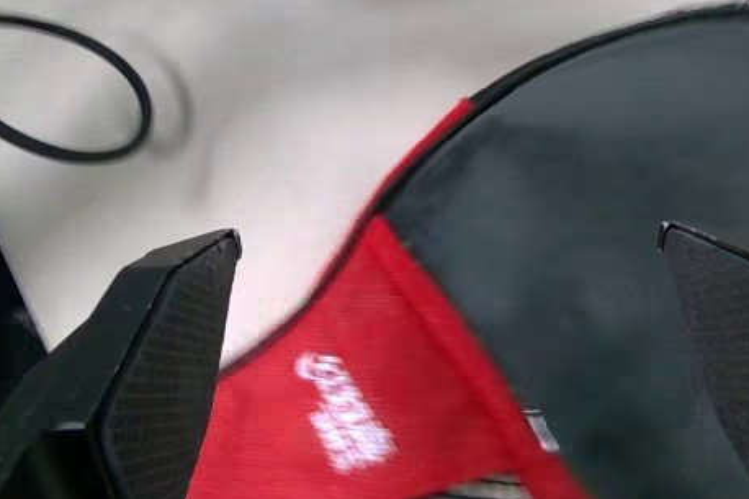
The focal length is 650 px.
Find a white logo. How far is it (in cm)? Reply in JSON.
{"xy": [354, 439], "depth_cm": 18.0}
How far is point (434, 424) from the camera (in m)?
0.178
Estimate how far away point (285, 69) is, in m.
0.276
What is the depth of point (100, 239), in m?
0.254
